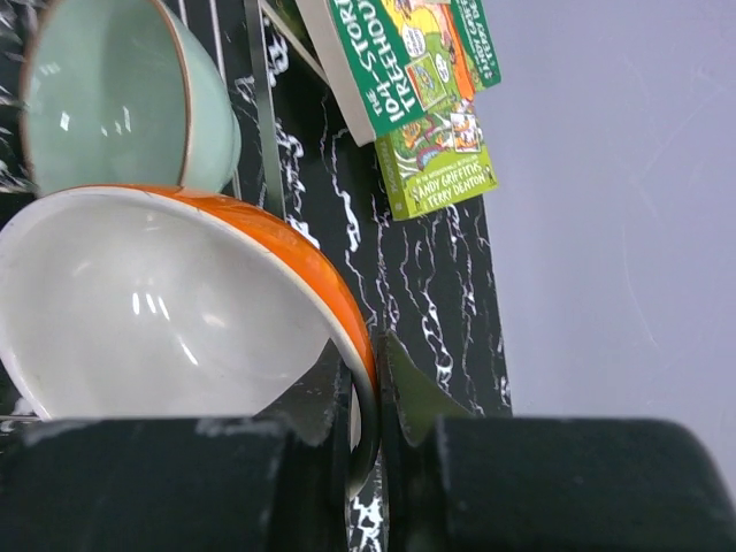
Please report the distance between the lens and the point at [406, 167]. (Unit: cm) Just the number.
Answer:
39.9
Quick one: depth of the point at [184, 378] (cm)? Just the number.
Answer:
16.8
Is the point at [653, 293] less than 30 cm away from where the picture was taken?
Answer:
No
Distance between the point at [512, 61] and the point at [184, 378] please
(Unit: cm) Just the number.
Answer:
51.5
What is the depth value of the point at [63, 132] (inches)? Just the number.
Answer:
8.6
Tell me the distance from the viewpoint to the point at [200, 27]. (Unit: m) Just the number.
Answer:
0.313
